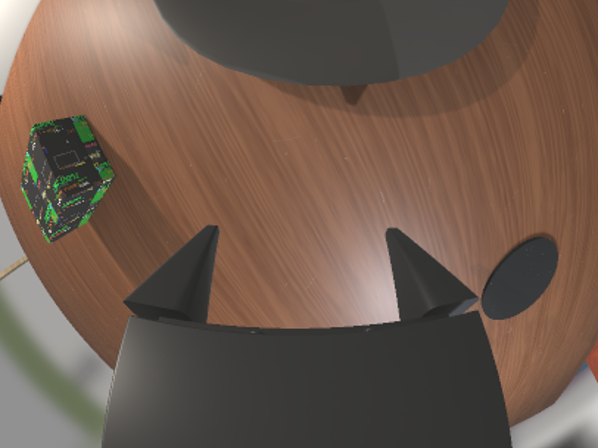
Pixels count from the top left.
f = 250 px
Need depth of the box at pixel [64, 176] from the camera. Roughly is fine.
15 cm

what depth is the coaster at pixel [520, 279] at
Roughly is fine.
15 cm

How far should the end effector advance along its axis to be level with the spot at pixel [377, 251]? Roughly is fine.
3 cm

